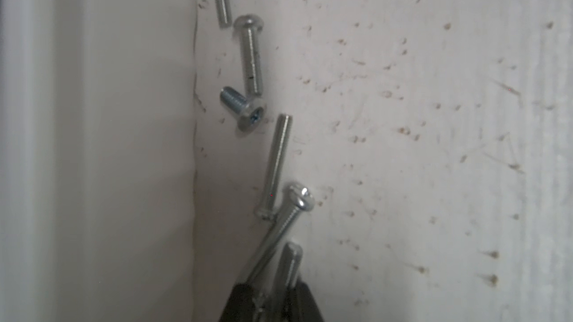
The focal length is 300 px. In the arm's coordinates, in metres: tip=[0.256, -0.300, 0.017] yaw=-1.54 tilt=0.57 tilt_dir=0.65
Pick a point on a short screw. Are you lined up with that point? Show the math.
Short screw: at (247, 24)
Going straight down, the gripper lands at: (278, 284)
Gap right in the picture ≈ -0.009 m
Gap up in the picture ≈ 0.082 m
Picture right, in the arm's axes = (cos(yaw), sin(yaw)) = (cos(-1.54), sin(-1.54)) = (0.031, -1.000)
Picture up, in the arm's axes = (-sin(yaw), cos(yaw)) = (1.000, 0.031)
Move = gap right * picture right + gap up * picture up = -0.009 * (0.031, -1.000) + 0.082 * (1.000, 0.031) = (0.082, 0.012) m
Target = tip + move = (0.256, -0.300) + (0.082, 0.012) = (0.338, -0.288) m
Distance to move = sqrt(0.082^2 + 0.012^2) = 0.083 m
Lined up (within 0.02 m)? 0.083 >= 0.02, so no
